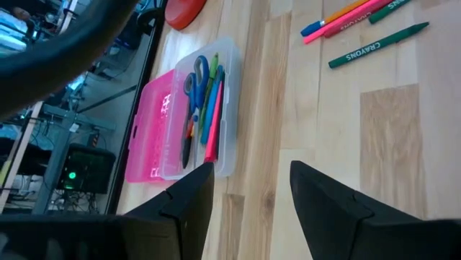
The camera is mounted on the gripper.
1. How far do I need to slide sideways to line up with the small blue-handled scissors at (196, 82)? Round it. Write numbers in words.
Left: seven centimetres.
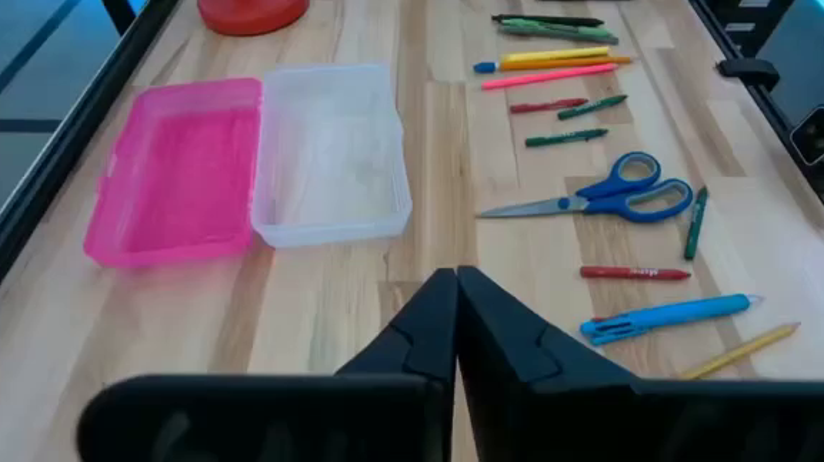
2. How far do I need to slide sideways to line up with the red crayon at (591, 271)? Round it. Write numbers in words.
Right: thirteen centimetres.
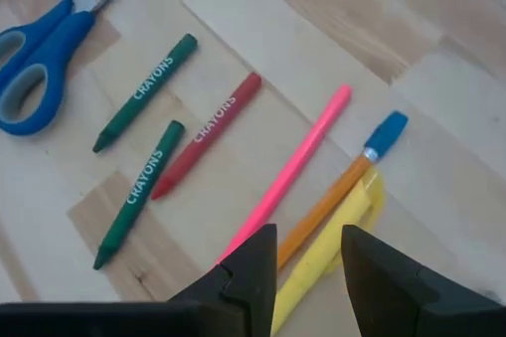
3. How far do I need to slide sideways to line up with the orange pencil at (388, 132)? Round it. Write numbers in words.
Right: four centimetres.
